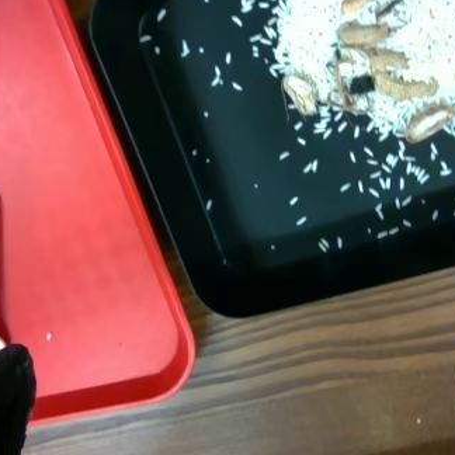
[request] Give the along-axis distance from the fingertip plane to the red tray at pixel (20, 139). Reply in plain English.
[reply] About 19.8 centimetres, forward only.
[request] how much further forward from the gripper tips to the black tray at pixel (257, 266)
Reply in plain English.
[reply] Something like 16.8 centimetres.
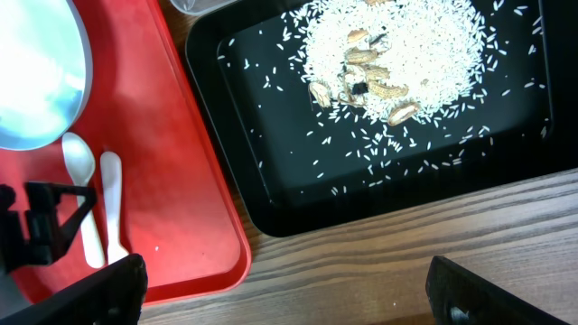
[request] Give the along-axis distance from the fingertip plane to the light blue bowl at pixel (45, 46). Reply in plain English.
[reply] About 21.2 centimetres, forward only.
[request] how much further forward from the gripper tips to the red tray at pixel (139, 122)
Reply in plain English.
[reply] Something like 19.8 centimetres.
